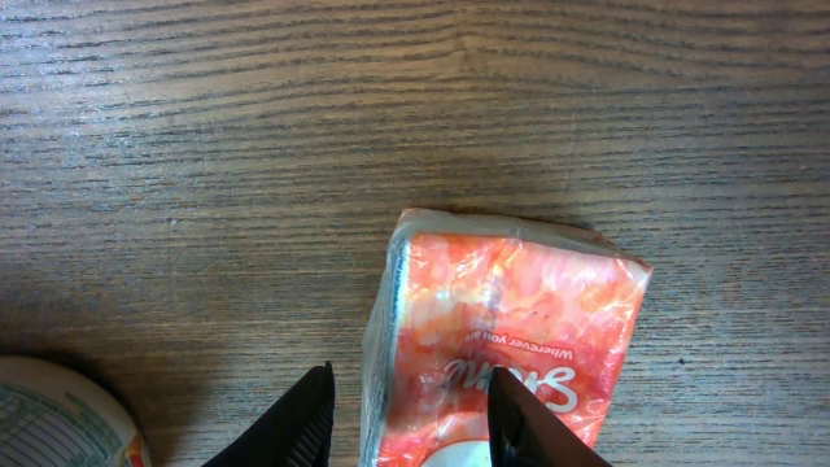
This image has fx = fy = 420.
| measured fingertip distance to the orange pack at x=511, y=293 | 3 cm |
